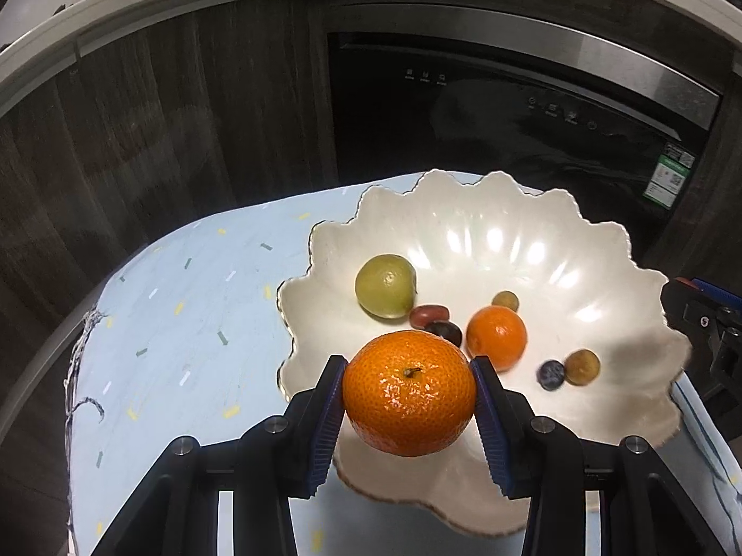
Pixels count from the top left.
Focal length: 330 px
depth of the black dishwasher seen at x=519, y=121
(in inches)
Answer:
The depth is 15.1 in.
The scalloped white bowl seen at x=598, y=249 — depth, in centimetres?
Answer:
Roughly 25.1 cm.
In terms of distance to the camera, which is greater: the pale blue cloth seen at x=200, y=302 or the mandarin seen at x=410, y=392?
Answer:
I think the pale blue cloth.
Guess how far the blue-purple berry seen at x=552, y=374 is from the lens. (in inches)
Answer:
8.2 in or so.
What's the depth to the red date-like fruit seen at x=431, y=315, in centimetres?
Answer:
Approximately 23.8 cm.
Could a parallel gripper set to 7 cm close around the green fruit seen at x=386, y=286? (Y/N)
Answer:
Y
